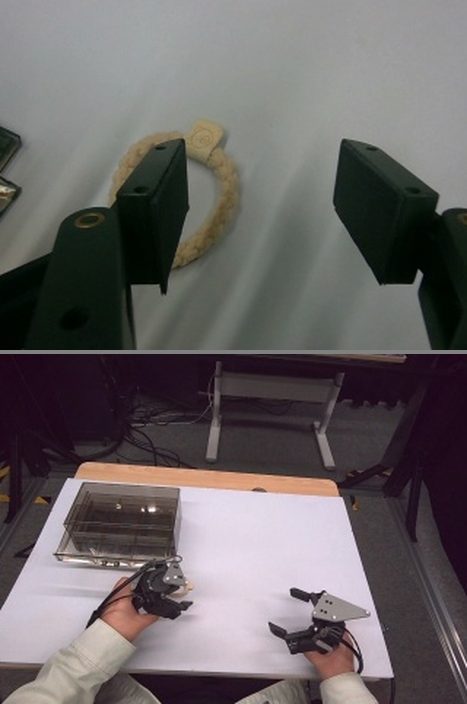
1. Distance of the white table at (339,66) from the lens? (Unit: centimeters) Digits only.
14.2
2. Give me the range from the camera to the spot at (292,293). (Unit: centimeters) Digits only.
11.9
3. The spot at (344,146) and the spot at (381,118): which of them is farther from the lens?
spot at (381,118)
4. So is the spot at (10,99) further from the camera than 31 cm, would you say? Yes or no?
No.
